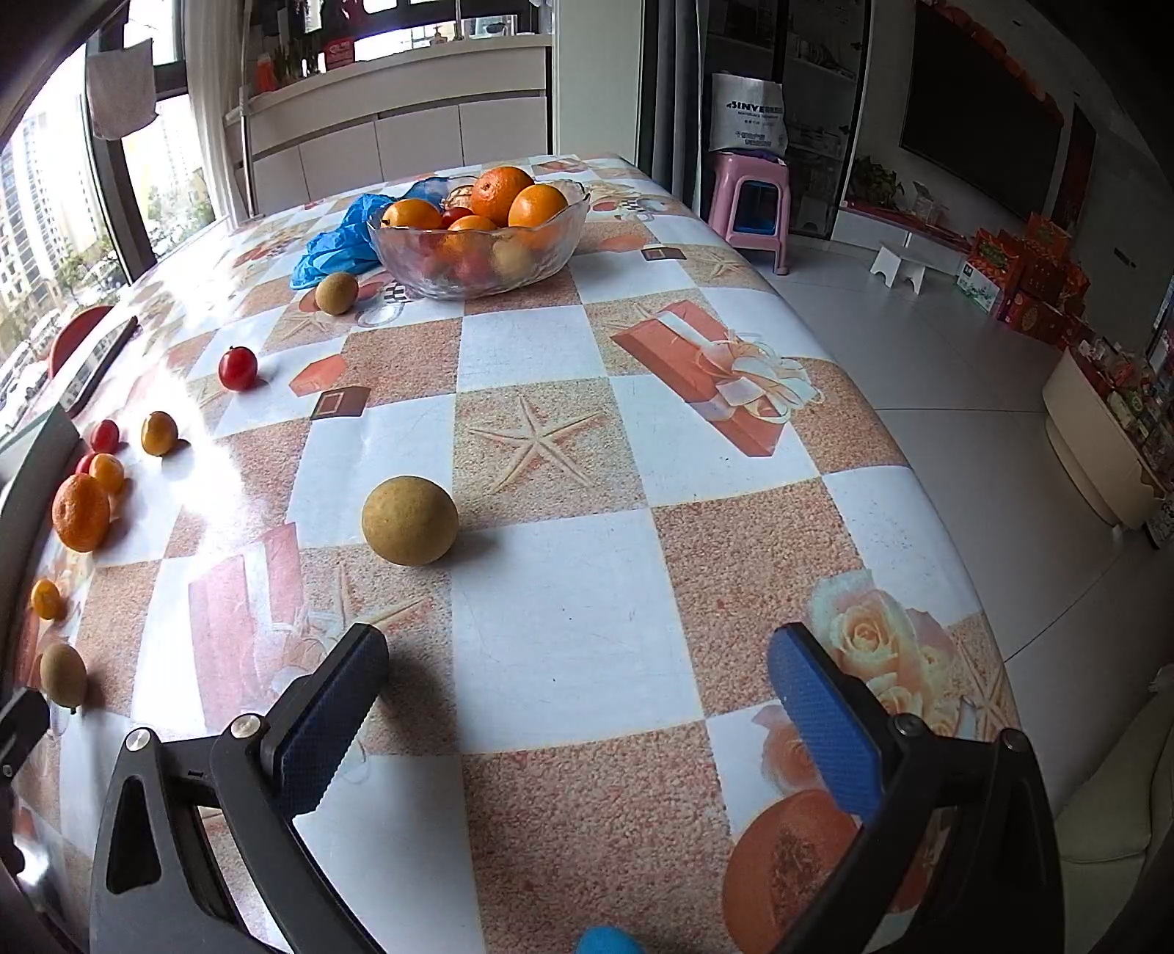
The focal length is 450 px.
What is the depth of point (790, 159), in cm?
139.5
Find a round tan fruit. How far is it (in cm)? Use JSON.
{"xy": [409, 514], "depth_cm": 11.4}
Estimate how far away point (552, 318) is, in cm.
21.1
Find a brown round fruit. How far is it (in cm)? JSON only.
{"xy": [336, 293], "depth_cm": 21.0}
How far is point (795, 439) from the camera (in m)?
0.154
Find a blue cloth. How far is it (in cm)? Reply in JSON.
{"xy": [344, 249], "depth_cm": 24.3}
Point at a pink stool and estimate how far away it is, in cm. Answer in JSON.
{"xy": [735, 170], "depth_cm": 116.3}
